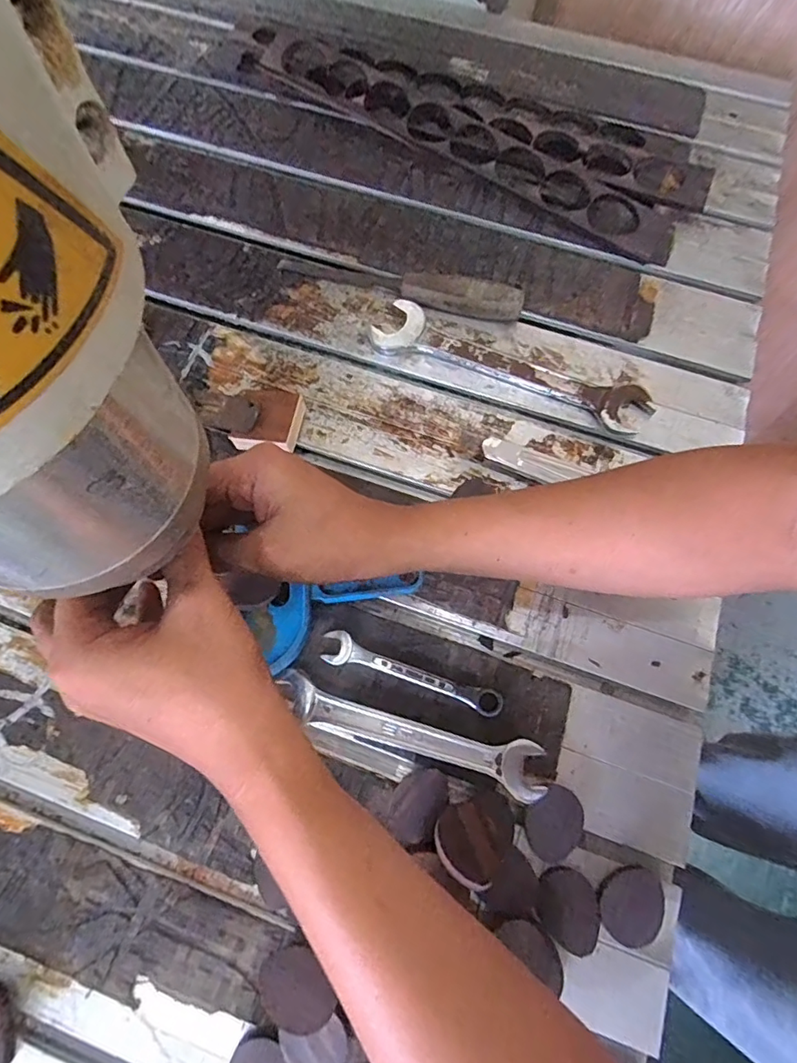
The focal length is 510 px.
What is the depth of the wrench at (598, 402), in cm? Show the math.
Opposite edges: (372, 326), (647, 421)
Physical size across the view ≈ 25.8 cm
Apparent size = √((647 − 372)² + (421 − 326)²) = 291 px
Distance from the camera = focal length × physical size ÷ apparent size = 510 × 25.8 ÷ 291 = 45.2 cm
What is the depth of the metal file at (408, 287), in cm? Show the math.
Opposite edges: (278, 262), (522, 308)
Physical size across the view ≈ 22.8 cm
Apparent size = √((522 − 278)² + (308 − 262)²) = 248 px
Distance from the camera = focal length × physical size ÷ apparent size = 510 × 22.8 ÷ 248 = 46.9 cm
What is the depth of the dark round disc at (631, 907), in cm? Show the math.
Opposite edges: (631, 865), (631, 949)
Physical size across the view ≈ 5.2 cm
Apparent size = 949 − 865 = 84 px
Distance from the camera = focal length × physical size ÷ apparent size = 510 × 5.2 ÷ 84 = 31.6 cm
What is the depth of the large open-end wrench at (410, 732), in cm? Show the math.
Opposite edges: (286, 690), (546, 786)
Physical size across the view ≈ 18.9 cm
Apparent size = √((546 − 286)² + (786 − 690)²) = 277 px
Distance from the camera = focal length × physical size ÷ apparent size = 510 × 18.9 ÷ 277 = 34.8 cm
